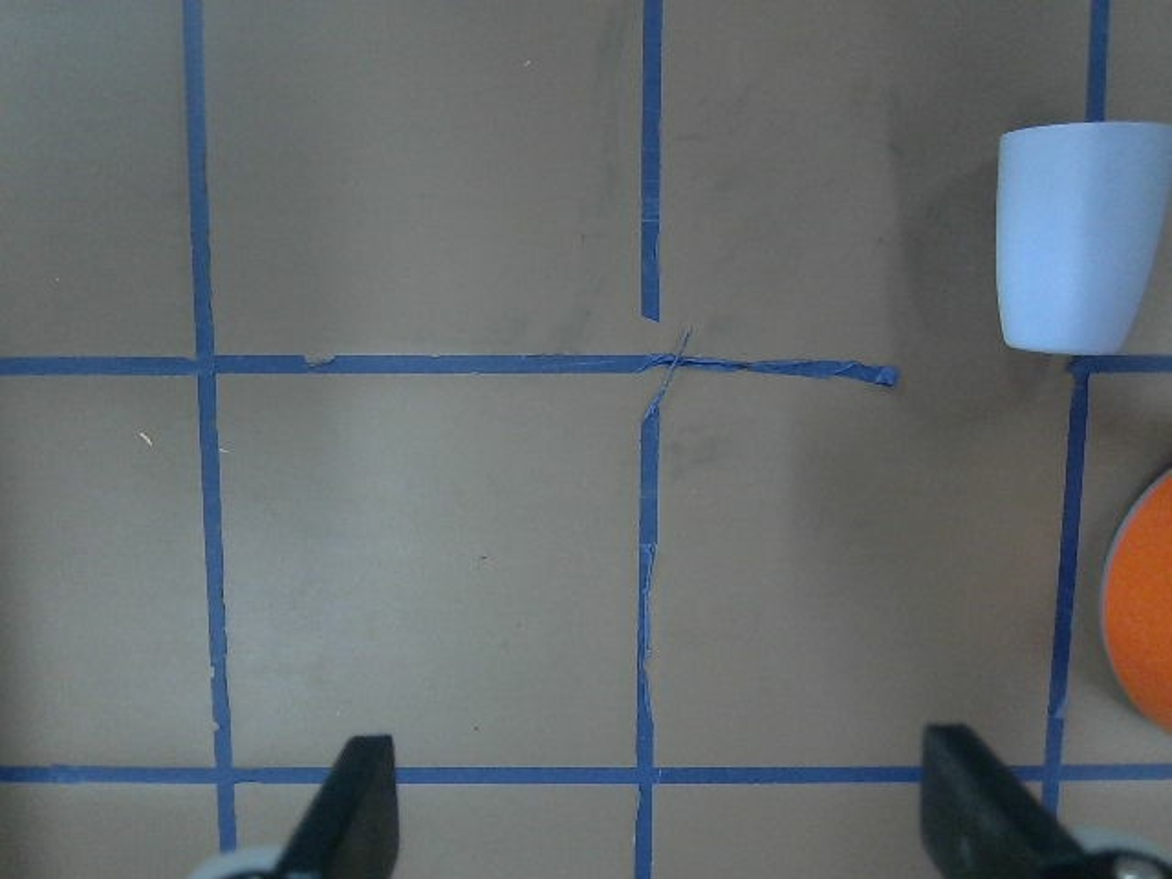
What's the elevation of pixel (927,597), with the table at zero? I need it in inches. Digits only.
0.0
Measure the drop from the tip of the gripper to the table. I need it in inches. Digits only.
12.5
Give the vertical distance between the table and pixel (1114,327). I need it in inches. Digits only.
2.3
